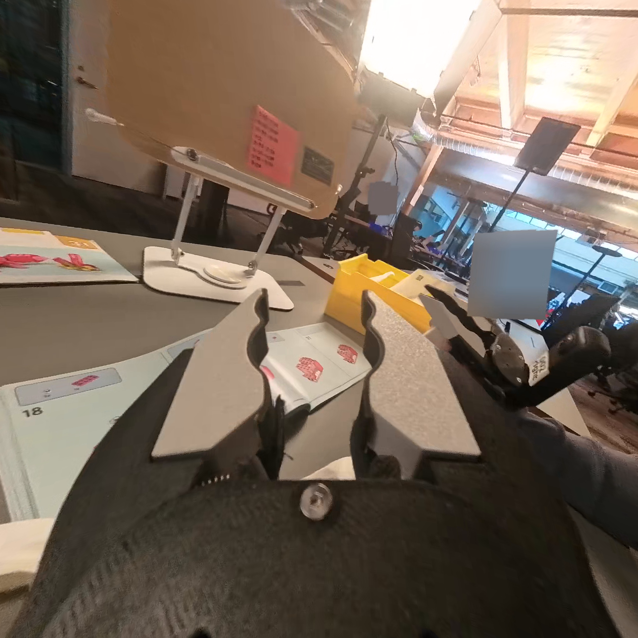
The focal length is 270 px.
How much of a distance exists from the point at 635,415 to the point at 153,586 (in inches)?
215.17

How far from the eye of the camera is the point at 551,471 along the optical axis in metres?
0.315

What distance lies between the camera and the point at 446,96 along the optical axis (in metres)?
0.687

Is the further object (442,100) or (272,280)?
(442,100)

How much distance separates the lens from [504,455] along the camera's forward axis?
0.062 m

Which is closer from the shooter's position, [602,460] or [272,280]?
[602,460]

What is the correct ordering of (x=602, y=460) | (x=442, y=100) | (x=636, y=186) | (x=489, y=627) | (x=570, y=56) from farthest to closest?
(x=636, y=186) → (x=570, y=56) → (x=442, y=100) → (x=602, y=460) → (x=489, y=627)

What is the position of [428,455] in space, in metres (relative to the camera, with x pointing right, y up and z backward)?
(0.025, -0.032, -0.062)

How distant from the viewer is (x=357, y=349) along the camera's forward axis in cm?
43.3

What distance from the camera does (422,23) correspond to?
60.3cm

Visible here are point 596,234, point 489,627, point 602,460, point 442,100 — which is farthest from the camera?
point 596,234

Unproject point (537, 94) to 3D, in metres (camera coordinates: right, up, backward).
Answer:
(3.361, 3.453, -4.117)

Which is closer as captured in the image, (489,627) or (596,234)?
(489,627)

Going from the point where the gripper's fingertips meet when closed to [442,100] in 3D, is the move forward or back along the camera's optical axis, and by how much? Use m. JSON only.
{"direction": "forward", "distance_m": 0.552}

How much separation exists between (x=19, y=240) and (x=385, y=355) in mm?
443

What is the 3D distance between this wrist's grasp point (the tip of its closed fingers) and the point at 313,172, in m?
0.374

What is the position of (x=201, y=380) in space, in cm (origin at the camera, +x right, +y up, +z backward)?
(-3.5, -1.8, -8.0)

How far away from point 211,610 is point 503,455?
63 mm

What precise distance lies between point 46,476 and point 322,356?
0.892 feet

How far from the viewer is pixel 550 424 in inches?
13.03

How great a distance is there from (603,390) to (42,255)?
5801 mm

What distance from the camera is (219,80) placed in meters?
0.321

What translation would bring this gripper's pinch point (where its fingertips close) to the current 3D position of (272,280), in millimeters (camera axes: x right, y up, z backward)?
(-95, 63, -391)

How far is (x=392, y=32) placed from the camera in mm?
641

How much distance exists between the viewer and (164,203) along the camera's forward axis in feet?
11.270

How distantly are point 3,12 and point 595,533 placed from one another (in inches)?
179.73

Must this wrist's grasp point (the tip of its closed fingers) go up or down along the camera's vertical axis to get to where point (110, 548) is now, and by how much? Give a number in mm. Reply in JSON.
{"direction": "down", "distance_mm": 56}
